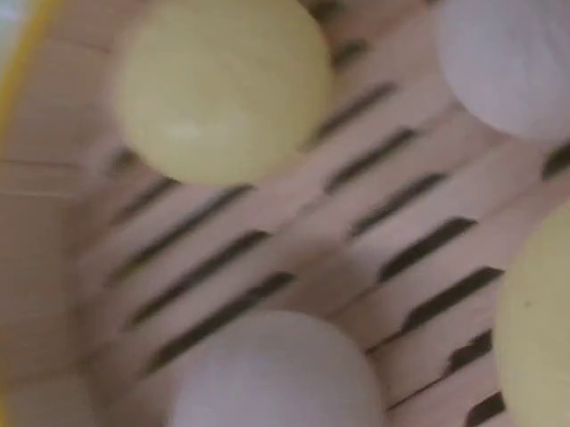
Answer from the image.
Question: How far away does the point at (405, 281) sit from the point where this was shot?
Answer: That's 213 millimeters.

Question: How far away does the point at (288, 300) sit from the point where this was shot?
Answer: That's 230 millimeters.

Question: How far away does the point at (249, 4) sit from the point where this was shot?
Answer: That's 209 millimeters.

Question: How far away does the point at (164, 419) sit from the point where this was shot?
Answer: That's 245 millimeters.

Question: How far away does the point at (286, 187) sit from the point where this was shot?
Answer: That's 231 millimeters.

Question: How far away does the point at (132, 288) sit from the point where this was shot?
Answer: That's 253 millimeters.

